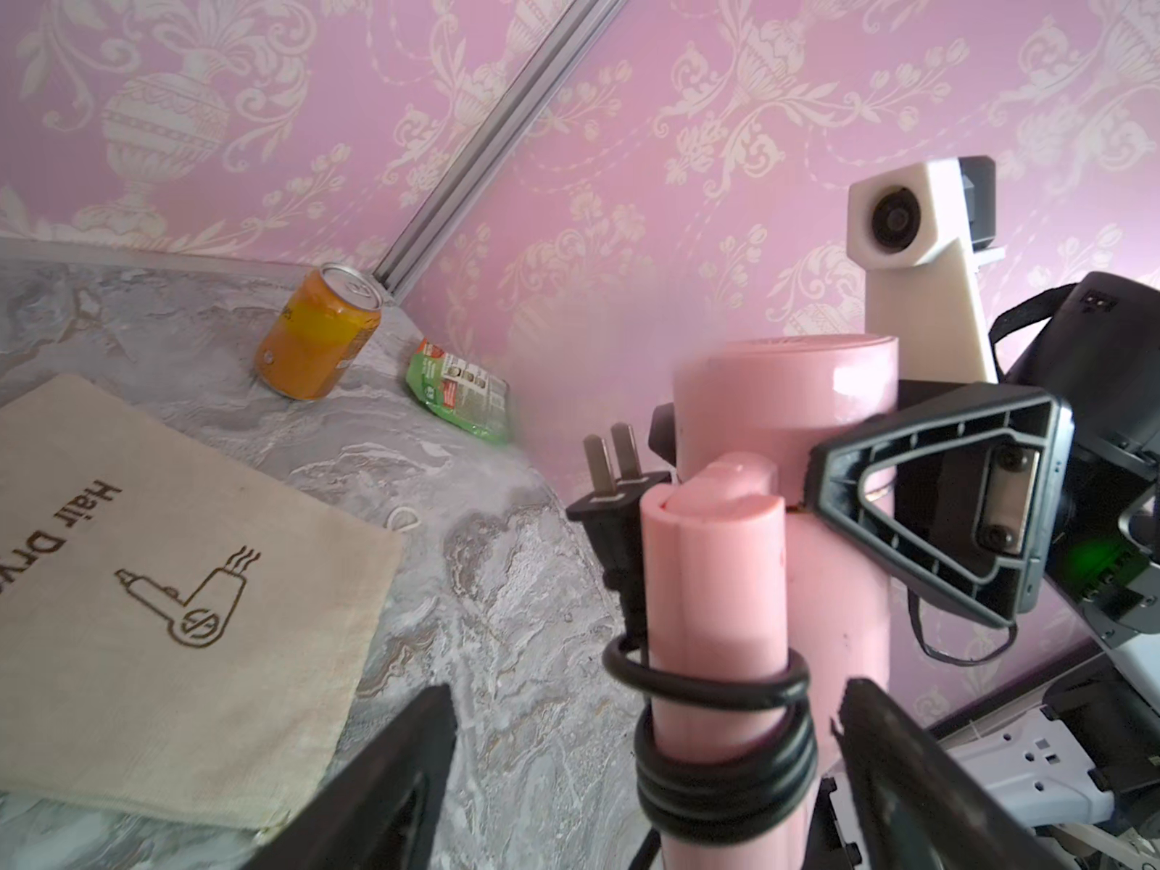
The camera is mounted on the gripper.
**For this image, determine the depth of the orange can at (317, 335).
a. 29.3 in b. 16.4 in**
b

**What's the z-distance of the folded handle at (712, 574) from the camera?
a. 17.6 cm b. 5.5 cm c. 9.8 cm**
c

